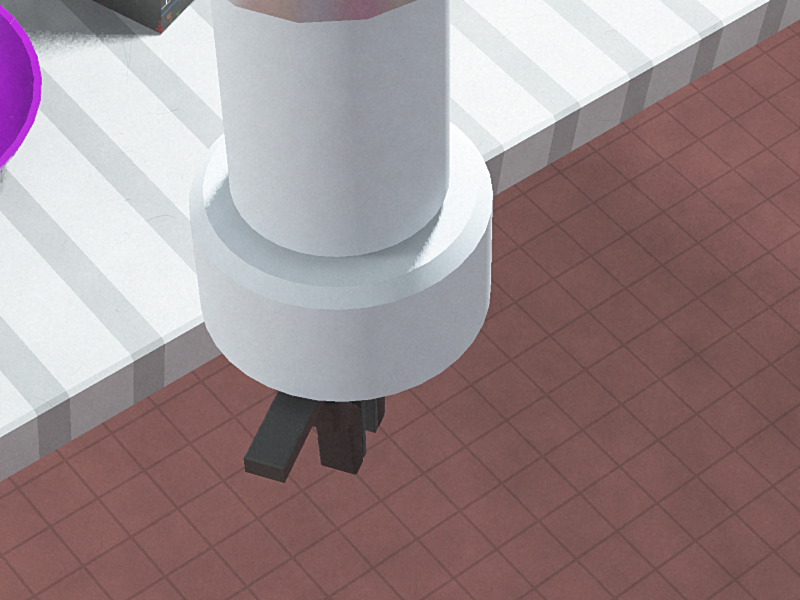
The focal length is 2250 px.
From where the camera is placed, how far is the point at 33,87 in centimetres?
83.2

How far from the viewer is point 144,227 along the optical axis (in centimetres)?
84.0

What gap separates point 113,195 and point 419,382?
0.355 meters

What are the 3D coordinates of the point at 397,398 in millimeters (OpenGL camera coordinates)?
(-2, -80, -1825)

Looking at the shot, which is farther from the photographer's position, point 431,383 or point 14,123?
point 431,383

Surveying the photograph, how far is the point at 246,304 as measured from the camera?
0.500 meters

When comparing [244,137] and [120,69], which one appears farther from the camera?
[120,69]

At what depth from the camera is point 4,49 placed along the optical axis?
2.807 ft

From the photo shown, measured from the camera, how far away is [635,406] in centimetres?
184.2

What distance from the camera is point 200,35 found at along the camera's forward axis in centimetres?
90.6

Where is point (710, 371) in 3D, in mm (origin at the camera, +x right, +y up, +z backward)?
(258, -59, -1872)

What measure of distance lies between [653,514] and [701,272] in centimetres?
26.0

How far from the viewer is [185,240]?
2.748ft

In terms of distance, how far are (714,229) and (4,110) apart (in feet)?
3.942

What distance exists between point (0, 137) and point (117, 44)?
0.080 m

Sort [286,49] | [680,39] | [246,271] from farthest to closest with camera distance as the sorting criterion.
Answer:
[680,39], [246,271], [286,49]

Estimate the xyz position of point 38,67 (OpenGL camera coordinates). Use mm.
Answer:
(-135, 87, -839)

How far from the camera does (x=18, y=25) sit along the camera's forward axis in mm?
852

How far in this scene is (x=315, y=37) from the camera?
44.5 cm

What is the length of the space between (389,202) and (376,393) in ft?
0.171

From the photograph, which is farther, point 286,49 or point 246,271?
point 246,271

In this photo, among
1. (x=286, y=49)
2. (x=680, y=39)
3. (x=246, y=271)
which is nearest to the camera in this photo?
(x=286, y=49)

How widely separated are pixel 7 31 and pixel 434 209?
0.396 metres
